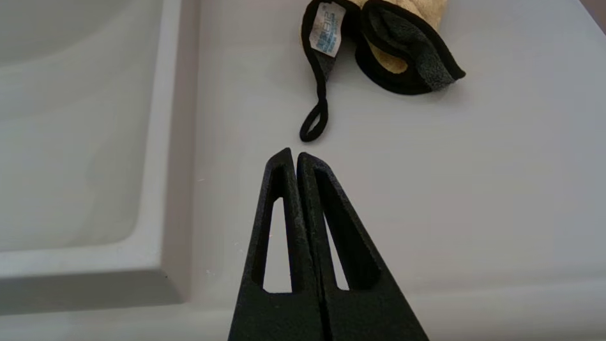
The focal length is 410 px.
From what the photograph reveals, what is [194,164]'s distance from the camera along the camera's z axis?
0.308 meters

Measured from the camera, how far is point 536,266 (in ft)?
0.909

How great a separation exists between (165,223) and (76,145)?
0.173 metres

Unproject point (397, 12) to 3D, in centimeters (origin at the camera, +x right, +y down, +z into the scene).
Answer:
(6.7, -11.4, 30.7)

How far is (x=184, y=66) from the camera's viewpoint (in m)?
0.316

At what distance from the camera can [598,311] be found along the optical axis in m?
0.268

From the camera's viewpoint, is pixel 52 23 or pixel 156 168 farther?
pixel 52 23

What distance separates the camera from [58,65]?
1.325 ft

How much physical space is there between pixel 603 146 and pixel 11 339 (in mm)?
435

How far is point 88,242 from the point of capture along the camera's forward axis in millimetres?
288

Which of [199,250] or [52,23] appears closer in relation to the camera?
[199,250]

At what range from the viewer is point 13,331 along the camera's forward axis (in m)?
0.237

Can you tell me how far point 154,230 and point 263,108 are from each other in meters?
0.153

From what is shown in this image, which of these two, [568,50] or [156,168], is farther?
[568,50]

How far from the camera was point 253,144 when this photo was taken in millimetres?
322

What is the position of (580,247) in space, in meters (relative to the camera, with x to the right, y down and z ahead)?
(0.183, 0.051, 0.285)

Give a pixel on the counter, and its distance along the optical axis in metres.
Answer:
[498, 204], 0.301 metres

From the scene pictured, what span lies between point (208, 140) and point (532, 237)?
24.2 centimetres
